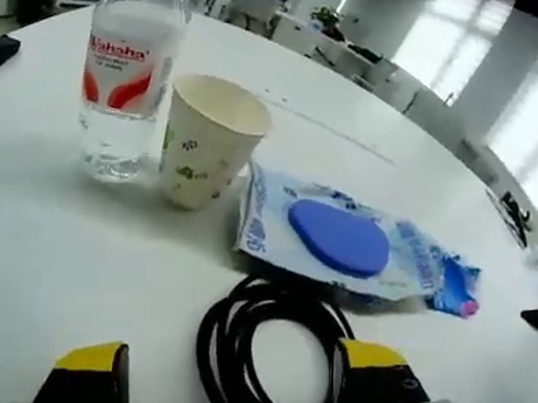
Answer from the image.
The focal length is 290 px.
After rotating the image 180 degrees, does the bright blue packet at [447, 286] appear to the left of the paper cup? -> Yes
If a ripple spread out evenly in all directions from the camera, which object would it pass second, the bright blue packet at [447, 286] or the paper cup? -> The bright blue packet
From the camera's view, which of right or left makes the statement 'the flat wet-wipe pack lies to the ___ of the paper cup' untrue? -> Left
Which side edge of the image, left or right, would the bright blue packet at [447, 286] reach if pushed sideways along the longest route out? -> Left
Sweeping upward from the bottom border of the picture, would the flat wet-wipe pack be reached after the paper cup? -> No
If you spun the picture half a turn, which of the paper cup or the flat wet-wipe pack would sit higher in the frame? -> The flat wet-wipe pack
